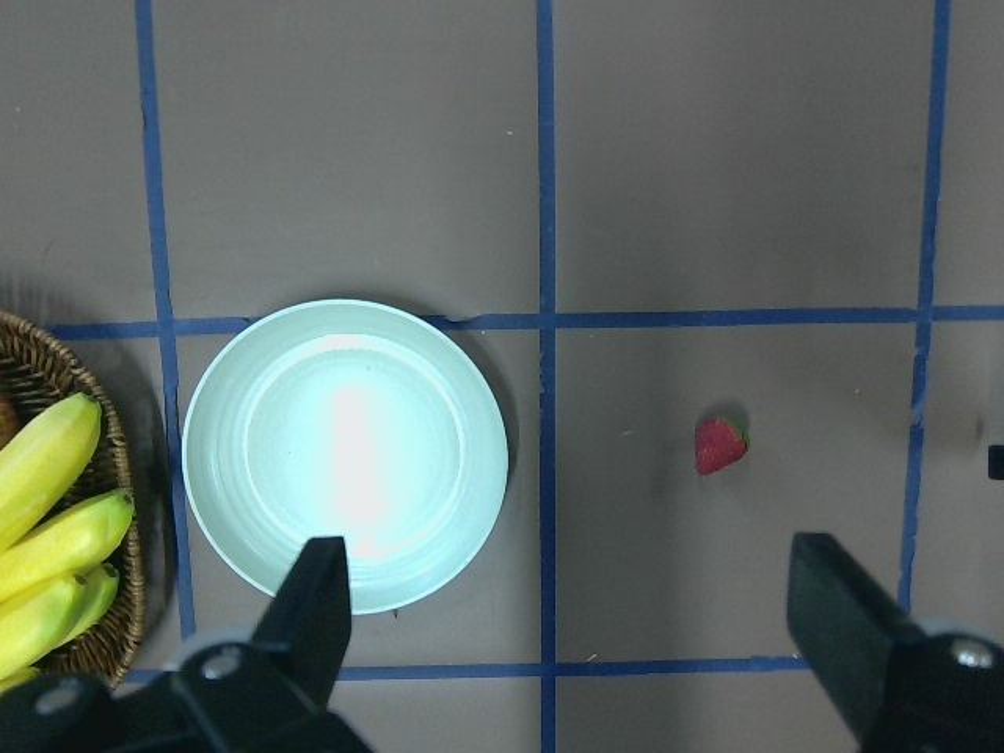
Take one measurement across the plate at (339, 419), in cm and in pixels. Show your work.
True size ≈ 19.7 cm
Edge pixels: (187, 418), (504, 488)
Size in pixels = √((504 − 187)² + (488 − 418)²) = 325 px
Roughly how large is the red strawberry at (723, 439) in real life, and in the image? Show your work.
True size ≈ 3.3 cm
Edge pixels: (696, 453), (742, 430)
Size in pixels = √((742 − 696)² + (453 − 430)²) = 51 px
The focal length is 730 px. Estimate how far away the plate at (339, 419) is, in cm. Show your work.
Distance from the camera = focal length × true size ÷ size in pixels = 730 × 19.7 ÷ 325 = 44.2 cm
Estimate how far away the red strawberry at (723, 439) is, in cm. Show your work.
Distance from the camera = focal length × true size ÷ size in pixels = 730 × 3.3 ÷ 51 = 47.2 cm
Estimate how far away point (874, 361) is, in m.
0.468
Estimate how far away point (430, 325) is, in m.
0.461
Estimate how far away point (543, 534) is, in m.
0.482
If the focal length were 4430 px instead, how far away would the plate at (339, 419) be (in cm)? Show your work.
Distance from the camera = focal length × true size ÷ size in pixels = 4430 × 19.7 ÷ 325 = 268.5 cm
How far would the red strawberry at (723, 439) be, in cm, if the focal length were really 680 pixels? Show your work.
Distance from the camera = focal length × true size ÷ size in pixels = 680 × 3.3 ÷ 51 = 44.0 cm
